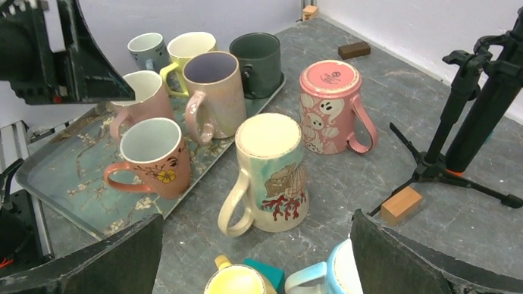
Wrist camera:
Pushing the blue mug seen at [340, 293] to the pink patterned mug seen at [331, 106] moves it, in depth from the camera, farther
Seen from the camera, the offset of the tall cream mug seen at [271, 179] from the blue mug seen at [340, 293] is 2.4 inches left, 4.1 inches up and 2.6 inches forward.
